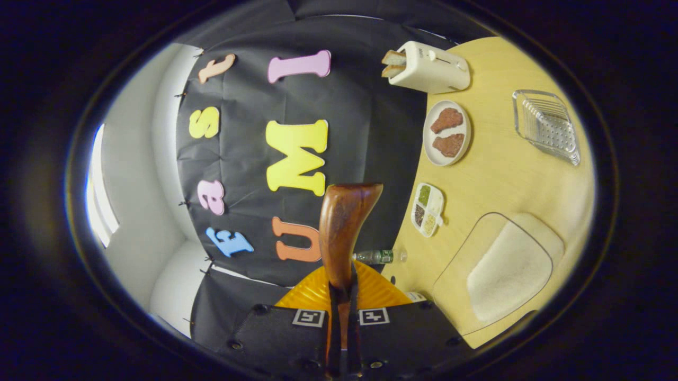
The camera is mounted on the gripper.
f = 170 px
nearer of the wooden spoon at [344, 227] and pixel [344, 121]	The wooden spoon at [344, 227].
depth of pixel [431, 256]	17.3 inches.
est. distance pixel [442, 267] to pixel [349, 214]	18.0 inches.
pixel [349, 214] distance from viewpoint	3.2 inches.
farther of pixel [442, 267] and pixel [329, 164]	Pixel [329, 164].
pixel [216, 170] camera range	29.8 inches.
camera depth of pixel [217, 106]	24.2 inches.
distance from the wooden spoon at [344, 227] to pixel [329, 164]	25.7 inches.
